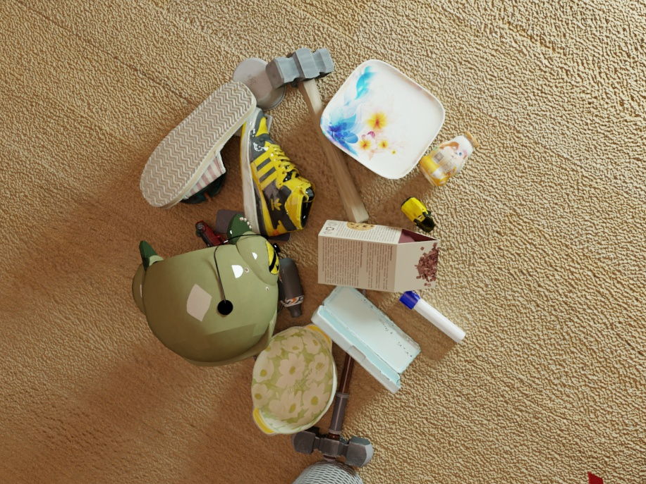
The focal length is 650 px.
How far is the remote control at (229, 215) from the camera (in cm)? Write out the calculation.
Edge pixels: (214, 225), (290, 234)
Physical span across the view ~ 14.4 cm
Span in pixels = sqrt((290 - 214)**2 + (234 - 225)**2) = 77 px
Distance = focal length * physical span / span in pixels = 650 * 14.4 / 77 = 121.6 cm
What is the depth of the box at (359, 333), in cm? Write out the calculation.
Edge pixels: (326, 297), (406, 368)
Physical span across the view ~ 19.0 cm
Span in pixels = sqrt((406 - 326)**2 + (368 - 297)**2) = 107 px
Distance = focal length * physical span / span in pixels = 650 * 19.0 / 107 = 115.4 cm
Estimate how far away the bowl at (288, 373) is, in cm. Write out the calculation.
Edge pixels: (293, 326), (293, 433)
Physical span across the view ~ 19.4 cm
Span in pixels = 433 - 326 = 107 px
Distance = focal length * physical span / span in pixels = 650 * 19.4 / 107 = 117.9 cm
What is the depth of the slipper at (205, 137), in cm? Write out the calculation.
Edge pixels: (244, 83), (146, 200)
Physical span across the view ~ 26.7 cm
Span in pixels = sqrt((244 - 146)**2 + (200 - 83)**2) = 153 px
Distance = focal length * physical span / span in pixels = 650 * 26.7 / 153 = 113.4 cm
